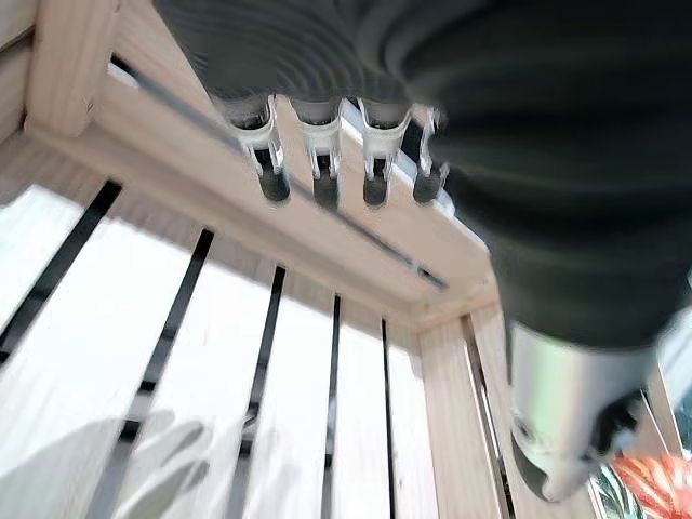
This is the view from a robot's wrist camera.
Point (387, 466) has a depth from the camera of 0.354 meters.
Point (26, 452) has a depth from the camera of 0.182 meters.
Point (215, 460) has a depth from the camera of 0.246 meters.
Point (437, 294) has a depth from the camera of 0.438 meters.
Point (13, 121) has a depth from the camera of 0.221 meters.
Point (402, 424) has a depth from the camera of 0.394 meters.
